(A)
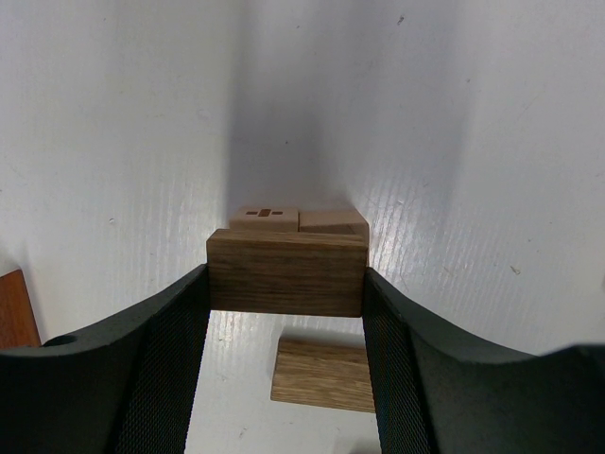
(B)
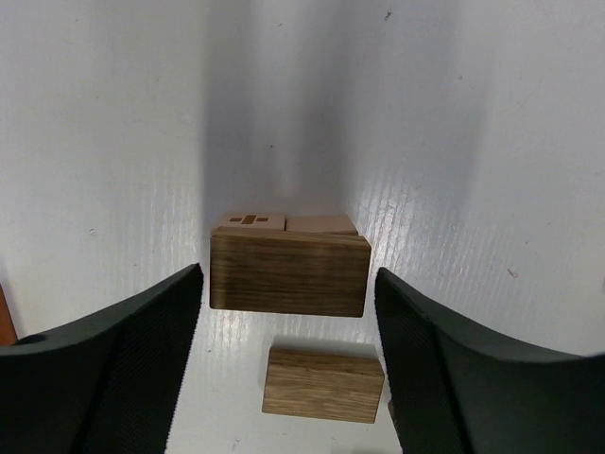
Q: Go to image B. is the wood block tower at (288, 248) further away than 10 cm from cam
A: Yes
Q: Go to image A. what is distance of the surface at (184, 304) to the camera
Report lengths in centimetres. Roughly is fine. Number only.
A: 11
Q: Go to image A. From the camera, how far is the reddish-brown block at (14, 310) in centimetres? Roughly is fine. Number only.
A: 18
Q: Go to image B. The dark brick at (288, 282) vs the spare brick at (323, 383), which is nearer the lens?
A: dark brick
